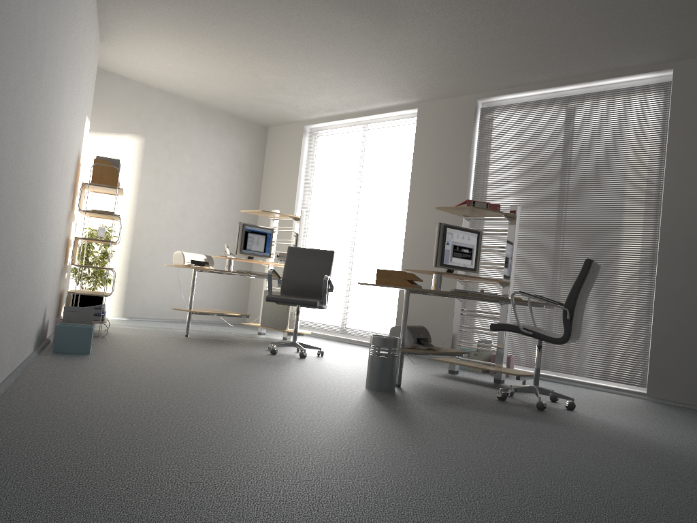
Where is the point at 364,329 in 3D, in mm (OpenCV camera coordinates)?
(204, 872, 7698)

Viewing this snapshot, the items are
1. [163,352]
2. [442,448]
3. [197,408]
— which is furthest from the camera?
[163,352]

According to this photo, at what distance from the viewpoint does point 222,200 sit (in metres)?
8.62

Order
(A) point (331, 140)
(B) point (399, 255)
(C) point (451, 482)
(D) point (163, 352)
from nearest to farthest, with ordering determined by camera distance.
(C) point (451, 482), (D) point (163, 352), (B) point (399, 255), (A) point (331, 140)

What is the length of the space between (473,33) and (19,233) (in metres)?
3.97

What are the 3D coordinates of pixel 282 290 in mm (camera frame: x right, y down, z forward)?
(-663, 289, 6035)

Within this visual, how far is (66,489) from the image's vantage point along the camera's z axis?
175cm

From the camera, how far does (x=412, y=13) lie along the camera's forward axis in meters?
5.00

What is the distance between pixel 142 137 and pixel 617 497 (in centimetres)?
697

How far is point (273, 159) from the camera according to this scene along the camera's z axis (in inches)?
355

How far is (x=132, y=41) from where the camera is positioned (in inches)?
246

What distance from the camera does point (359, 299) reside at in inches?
301

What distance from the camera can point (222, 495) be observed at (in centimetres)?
184

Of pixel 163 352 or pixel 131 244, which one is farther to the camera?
pixel 131 244

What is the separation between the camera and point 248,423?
2792 millimetres

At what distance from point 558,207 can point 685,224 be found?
1.18m

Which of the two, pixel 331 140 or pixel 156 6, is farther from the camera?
pixel 331 140

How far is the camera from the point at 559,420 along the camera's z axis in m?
3.75

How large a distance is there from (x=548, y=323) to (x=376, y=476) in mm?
4201

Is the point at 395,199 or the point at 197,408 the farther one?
the point at 395,199

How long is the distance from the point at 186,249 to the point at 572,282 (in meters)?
4.99

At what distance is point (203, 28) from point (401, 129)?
9.33 ft

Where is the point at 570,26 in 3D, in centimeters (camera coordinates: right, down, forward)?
(181, -191, 491)
